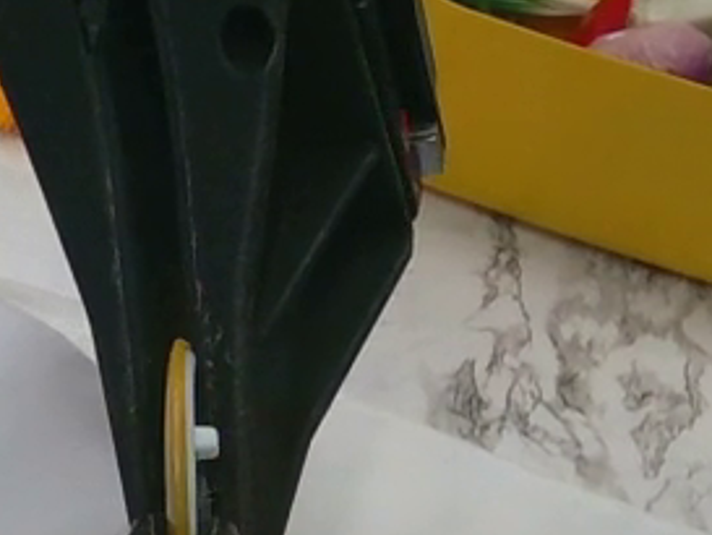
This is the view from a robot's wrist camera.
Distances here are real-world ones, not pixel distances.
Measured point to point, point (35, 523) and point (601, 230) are 35.0 cm apart.
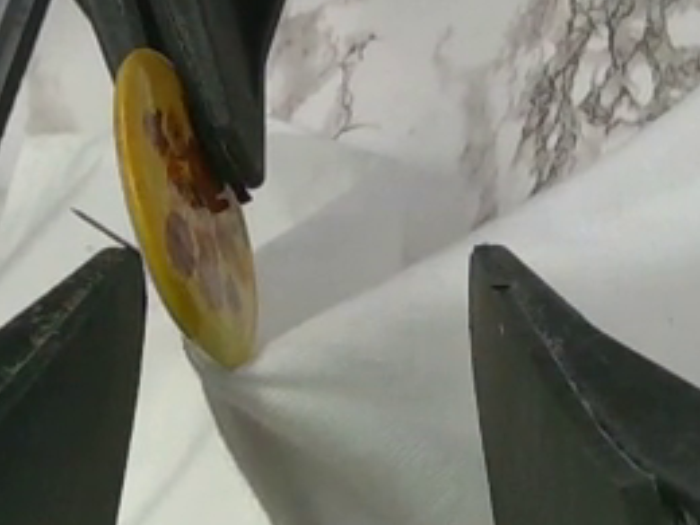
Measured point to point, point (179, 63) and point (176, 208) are 2.7 cm apart.
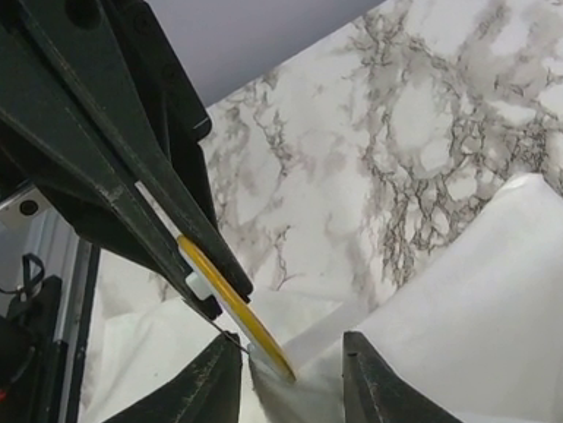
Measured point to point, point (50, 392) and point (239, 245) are 22.0 cm apart.
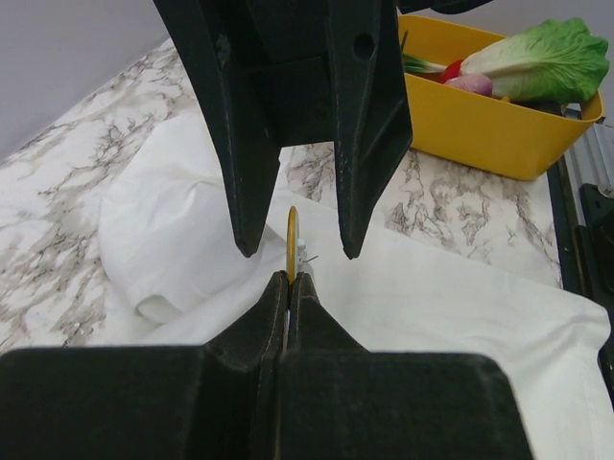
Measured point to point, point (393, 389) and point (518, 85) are 60.0 cm apart.
